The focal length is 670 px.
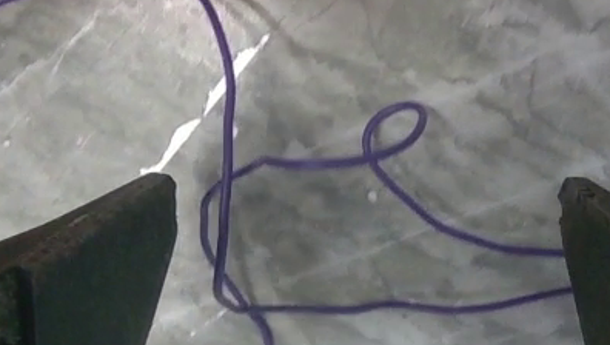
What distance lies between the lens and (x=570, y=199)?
135 mm

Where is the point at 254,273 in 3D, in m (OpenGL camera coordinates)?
(-0.012, -0.025, -0.175)

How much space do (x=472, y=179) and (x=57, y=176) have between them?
103 millimetres

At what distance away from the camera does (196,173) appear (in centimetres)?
16.8

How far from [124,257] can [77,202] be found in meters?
0.059

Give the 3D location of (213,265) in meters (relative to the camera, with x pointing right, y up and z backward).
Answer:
(-0.022, -0.023, -0.177)

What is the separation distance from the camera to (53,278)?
0.335 ft

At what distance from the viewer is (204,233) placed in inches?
6.85

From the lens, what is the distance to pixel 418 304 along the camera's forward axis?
16.7 centimetres

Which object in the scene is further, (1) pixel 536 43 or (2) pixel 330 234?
(2) pixel 330 234

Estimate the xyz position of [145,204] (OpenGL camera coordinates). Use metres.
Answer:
(-0.030, -0.006, -0.136)

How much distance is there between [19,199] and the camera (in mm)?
183

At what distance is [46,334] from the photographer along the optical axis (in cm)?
10.2

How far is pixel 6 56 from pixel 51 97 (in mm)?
14

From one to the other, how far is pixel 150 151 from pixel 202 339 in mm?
53

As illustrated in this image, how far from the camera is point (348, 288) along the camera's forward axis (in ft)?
0.559

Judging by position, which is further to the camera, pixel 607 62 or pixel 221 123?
pixel 221 123

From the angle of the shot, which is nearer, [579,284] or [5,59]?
[579,284]

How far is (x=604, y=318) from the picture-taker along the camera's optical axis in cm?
11.3

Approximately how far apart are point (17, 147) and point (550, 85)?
0.131 meters

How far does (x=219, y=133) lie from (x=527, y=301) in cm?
8.4
